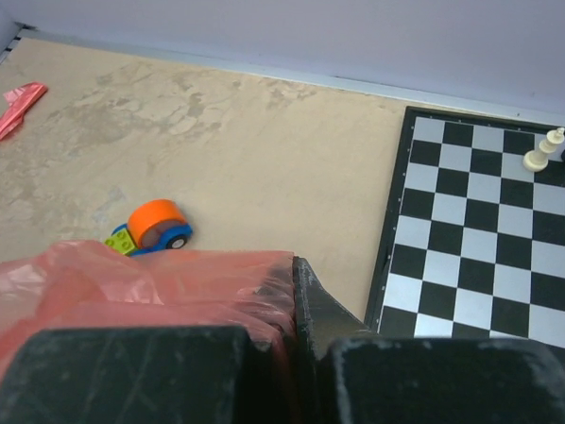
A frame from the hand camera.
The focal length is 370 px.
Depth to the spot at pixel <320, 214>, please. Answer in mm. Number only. 464
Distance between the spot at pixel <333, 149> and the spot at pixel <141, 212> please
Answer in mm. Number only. 256
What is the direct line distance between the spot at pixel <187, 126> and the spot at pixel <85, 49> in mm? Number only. 283
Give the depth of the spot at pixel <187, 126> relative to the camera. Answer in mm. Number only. 557
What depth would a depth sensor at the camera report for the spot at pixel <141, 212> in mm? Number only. 438
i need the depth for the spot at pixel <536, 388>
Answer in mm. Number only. 29
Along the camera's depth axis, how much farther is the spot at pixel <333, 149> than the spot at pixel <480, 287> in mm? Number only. 124
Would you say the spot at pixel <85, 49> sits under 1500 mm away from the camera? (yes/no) Yes
